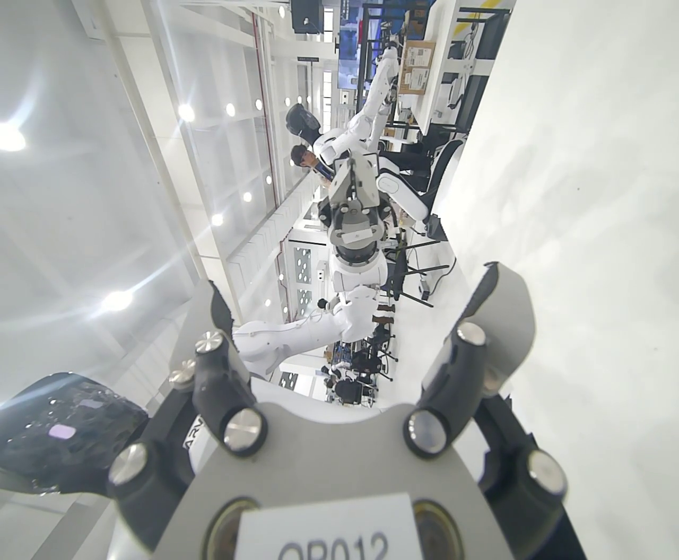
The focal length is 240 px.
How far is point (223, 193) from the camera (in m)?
3.614
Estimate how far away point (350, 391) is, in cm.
344.9
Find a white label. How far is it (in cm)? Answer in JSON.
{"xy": [362, 527], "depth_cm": 4.5}
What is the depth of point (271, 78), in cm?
402.7
